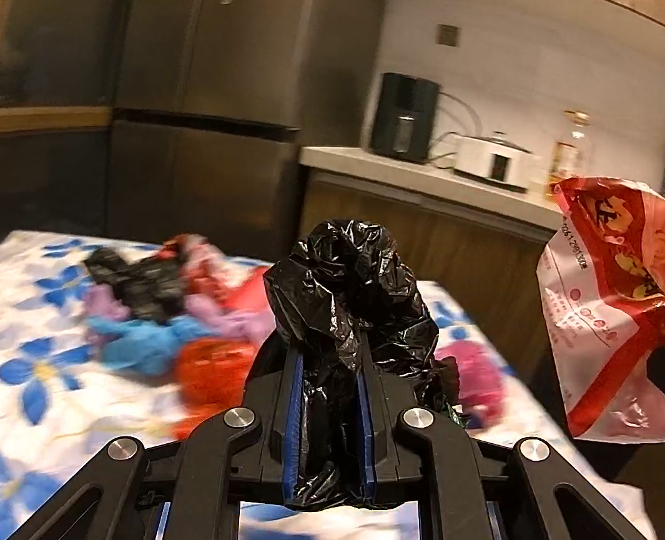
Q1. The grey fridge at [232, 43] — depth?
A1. 34.0 inches or so.

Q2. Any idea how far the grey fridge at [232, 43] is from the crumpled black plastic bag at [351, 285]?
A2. Looks like 39.2 inches.

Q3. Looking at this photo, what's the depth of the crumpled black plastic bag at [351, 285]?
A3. Around 4.9 inches.

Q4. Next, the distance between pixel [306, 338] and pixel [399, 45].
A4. My estimate is 61.6 inches.

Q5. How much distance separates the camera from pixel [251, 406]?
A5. Close to 3.4 inches.

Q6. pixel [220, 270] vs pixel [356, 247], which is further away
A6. Pixel [220, 270] is further.

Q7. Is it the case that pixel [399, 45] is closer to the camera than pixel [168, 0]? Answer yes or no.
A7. no

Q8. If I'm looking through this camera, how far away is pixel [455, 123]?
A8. Close to 53.2 inches.

